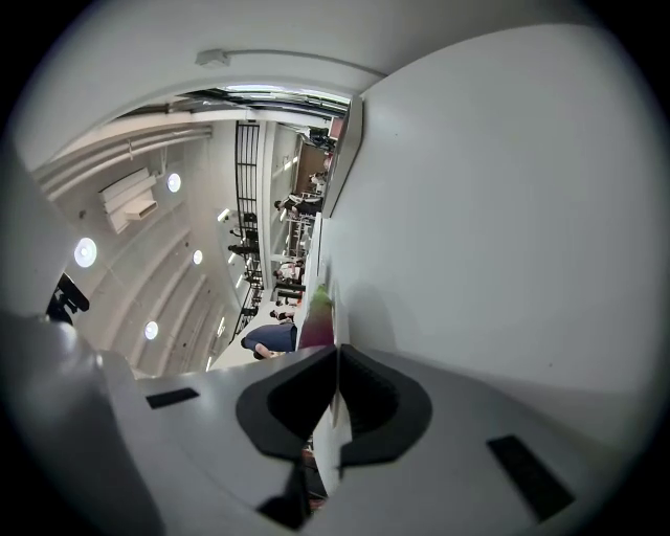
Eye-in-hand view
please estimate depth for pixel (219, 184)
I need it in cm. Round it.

Roughly 443 centimeters.

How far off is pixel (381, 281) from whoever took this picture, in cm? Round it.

13 centimeters or so.

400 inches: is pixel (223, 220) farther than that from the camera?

no

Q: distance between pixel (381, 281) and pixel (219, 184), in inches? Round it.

265 inches

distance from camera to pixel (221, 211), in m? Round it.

About 5.02 meters.

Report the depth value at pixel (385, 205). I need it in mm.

I'd estimate 147 millimeters.

